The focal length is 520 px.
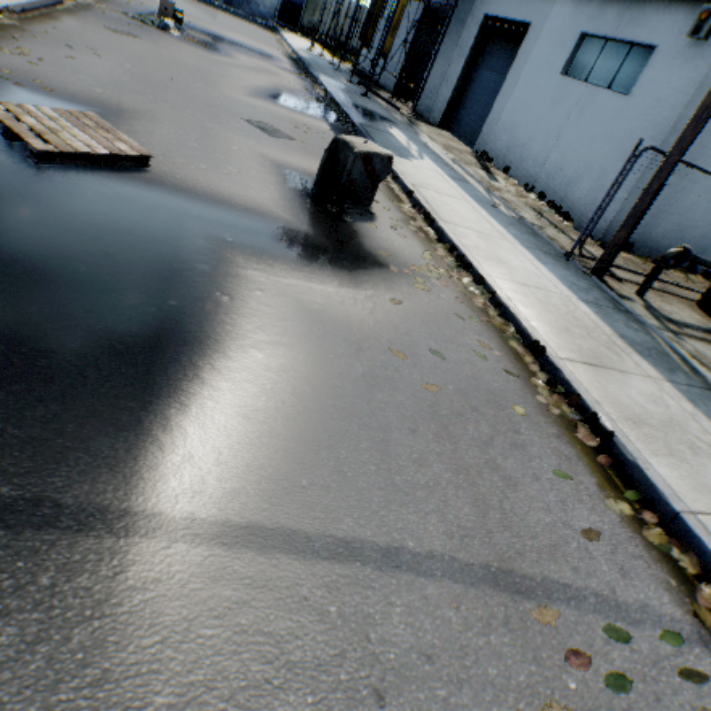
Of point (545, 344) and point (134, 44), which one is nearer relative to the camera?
point (545, 344)

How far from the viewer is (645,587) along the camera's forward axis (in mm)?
3390

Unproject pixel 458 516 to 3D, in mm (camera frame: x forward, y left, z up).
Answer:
(3298, -651, -1005)

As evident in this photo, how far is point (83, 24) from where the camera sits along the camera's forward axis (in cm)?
1186

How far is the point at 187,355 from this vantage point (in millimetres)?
3610

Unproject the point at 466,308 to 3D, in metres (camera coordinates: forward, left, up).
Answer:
(6.13, -1.33, 0.57)

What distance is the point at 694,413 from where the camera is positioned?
18.0ft

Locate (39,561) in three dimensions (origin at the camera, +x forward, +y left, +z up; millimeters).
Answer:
(2213, 1314, -852)

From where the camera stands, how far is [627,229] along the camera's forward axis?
8.50 metres

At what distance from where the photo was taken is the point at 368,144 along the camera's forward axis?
25.4ft

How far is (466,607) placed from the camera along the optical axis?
2787 millimetres

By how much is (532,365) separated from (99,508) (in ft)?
14.1

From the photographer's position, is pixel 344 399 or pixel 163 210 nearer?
pixel 344 399

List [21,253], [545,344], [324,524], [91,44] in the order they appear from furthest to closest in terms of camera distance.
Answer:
[91,44]
[545,344]
[21,253]
[324,524]

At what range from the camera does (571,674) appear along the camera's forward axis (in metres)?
2.69

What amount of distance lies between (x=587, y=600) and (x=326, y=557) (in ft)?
5.35

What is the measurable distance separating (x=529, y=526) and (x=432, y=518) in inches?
28.9

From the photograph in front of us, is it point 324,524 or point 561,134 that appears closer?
point 324,524

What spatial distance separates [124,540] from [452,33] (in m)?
22.5

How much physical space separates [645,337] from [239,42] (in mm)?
20467

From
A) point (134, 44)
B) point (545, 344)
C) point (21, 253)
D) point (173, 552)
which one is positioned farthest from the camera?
point (134, 44)

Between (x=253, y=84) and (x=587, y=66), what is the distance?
8.64 m

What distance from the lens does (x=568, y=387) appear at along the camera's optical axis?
16.6 ft
